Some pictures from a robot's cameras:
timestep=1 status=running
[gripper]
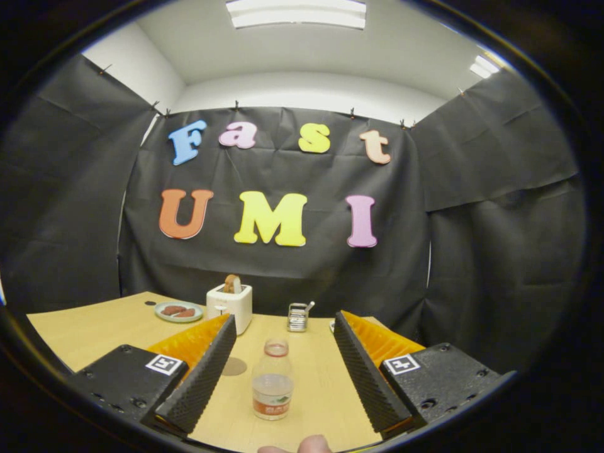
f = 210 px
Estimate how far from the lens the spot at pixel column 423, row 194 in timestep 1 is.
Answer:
107.1 cm from the camera.
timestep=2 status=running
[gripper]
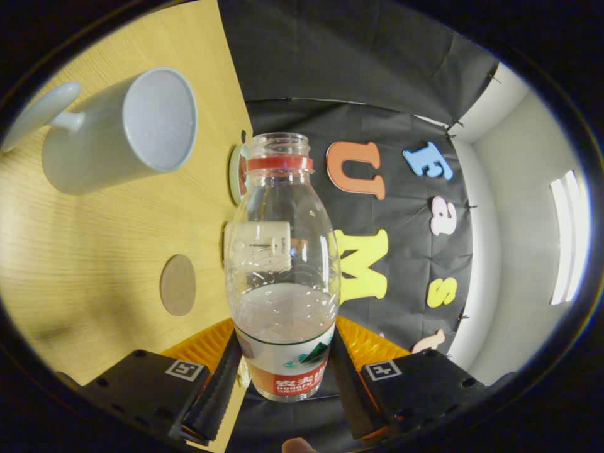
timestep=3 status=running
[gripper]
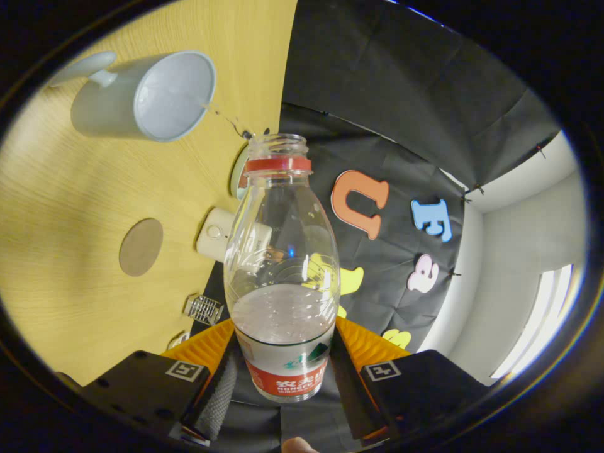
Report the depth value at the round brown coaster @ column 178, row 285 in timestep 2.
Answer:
Approximately 28.2 cm.
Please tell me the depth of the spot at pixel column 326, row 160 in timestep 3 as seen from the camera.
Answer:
It's about 92.7 cm away.
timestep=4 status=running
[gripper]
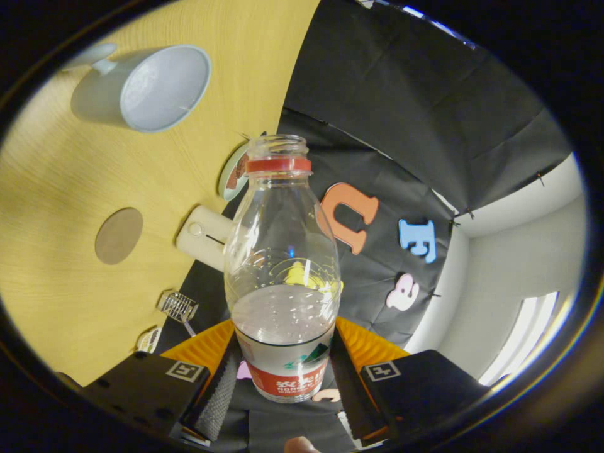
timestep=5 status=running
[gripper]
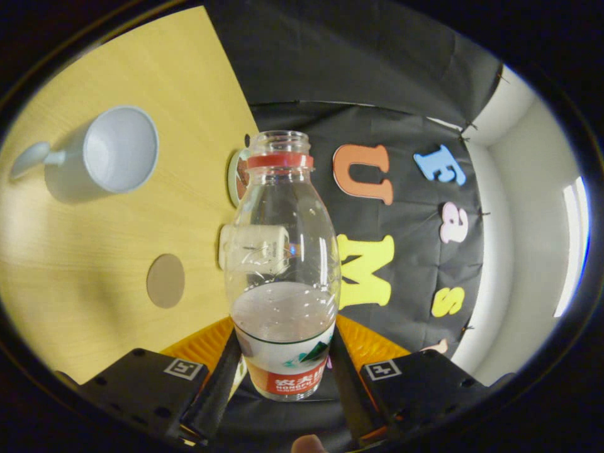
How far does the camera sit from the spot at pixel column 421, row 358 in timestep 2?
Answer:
6.5 cm, roughly.
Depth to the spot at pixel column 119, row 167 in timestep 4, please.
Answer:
The spot at pixel column 119, row 167 in timestep 4 sits about 18.2 cm away.
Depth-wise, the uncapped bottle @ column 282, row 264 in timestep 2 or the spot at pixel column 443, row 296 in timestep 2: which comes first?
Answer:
The nearer one is the uncapped bottle @ column 282, row 264 in timestep 2.
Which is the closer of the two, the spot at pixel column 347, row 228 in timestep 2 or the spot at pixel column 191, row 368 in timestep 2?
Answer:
the spot at pixel column 191, row 368 in timestep 2
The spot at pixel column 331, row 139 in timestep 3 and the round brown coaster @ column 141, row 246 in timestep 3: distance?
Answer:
I get 96.7 cm.
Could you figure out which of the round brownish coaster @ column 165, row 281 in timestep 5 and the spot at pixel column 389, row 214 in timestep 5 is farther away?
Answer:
I'd go with the spot at pixel column 389, row 214 in timestep 5.
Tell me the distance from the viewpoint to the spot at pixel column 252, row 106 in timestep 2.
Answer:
The spot at pixel column 252, row 106 in timestep 2 sits about 86.3 cm away.
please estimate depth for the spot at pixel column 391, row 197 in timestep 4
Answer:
109.6 cm, roughly.
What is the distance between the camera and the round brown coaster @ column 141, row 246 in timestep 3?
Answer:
Depth: 26.8 cm.
